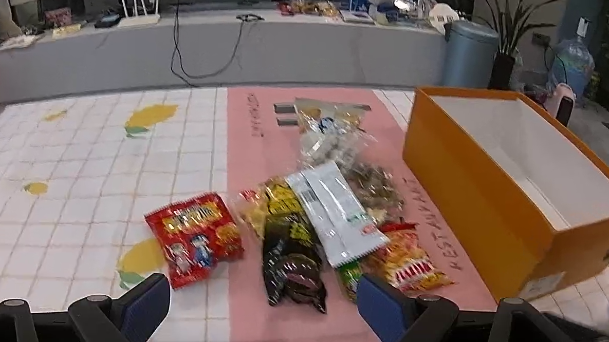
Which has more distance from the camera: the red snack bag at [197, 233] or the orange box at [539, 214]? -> red snack bag
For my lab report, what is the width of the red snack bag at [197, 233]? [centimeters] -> 7.9
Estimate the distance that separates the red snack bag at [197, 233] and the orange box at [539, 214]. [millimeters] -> 328
